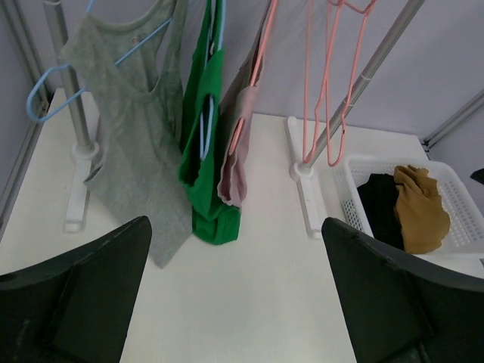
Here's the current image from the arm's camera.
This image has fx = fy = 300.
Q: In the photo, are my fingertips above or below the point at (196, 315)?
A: above
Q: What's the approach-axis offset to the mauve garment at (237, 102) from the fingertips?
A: 0.244 m
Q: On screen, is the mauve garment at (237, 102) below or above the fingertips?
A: above
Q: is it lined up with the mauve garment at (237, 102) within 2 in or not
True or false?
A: false
